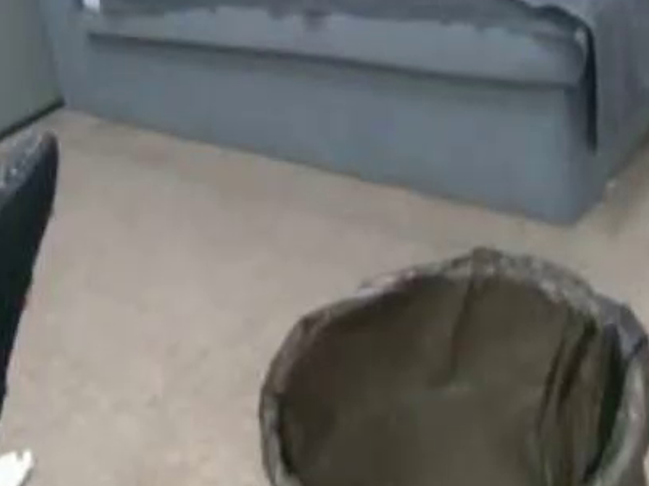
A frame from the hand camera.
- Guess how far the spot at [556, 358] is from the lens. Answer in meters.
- about 0.61 m
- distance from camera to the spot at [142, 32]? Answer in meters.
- about 1.66 m
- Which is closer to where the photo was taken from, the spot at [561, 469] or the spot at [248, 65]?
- the spot at [561, 469]
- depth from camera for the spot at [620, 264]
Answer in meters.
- about 1.08 m
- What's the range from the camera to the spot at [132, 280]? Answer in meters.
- about 1.32 m
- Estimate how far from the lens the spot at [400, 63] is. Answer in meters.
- about 1.24 m
